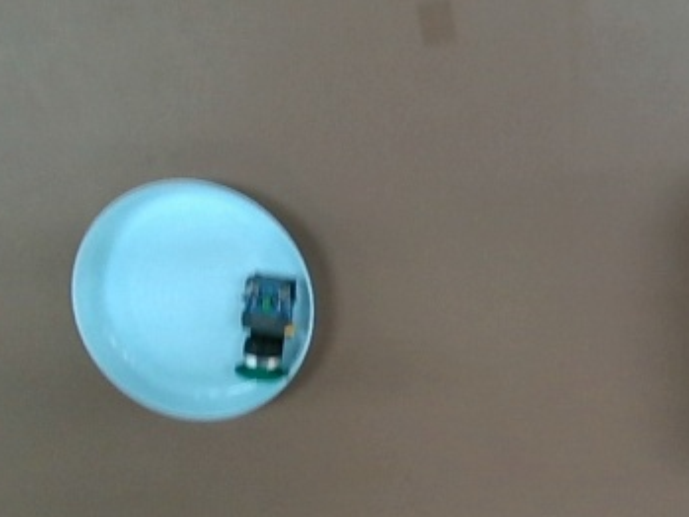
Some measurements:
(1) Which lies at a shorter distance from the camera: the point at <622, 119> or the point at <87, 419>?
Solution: point at <622, 119>
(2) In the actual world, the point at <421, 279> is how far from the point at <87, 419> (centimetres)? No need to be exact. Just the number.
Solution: 30
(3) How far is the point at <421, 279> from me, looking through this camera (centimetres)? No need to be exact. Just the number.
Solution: 58
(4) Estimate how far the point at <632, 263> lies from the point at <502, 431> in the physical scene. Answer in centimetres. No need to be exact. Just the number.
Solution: 17
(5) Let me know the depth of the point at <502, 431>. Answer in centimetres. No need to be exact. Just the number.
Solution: 59
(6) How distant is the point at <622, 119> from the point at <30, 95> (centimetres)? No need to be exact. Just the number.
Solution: 43
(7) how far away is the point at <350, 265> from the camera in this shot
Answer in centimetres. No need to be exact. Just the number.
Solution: 59
